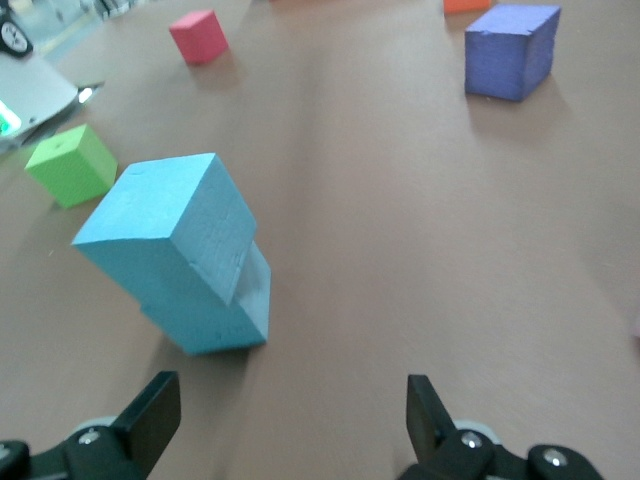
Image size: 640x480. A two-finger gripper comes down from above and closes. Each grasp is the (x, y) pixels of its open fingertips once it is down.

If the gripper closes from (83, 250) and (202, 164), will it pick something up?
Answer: No

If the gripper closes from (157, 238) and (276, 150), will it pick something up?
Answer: No

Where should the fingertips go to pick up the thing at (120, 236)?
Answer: [[109, 293], [244, 189]]

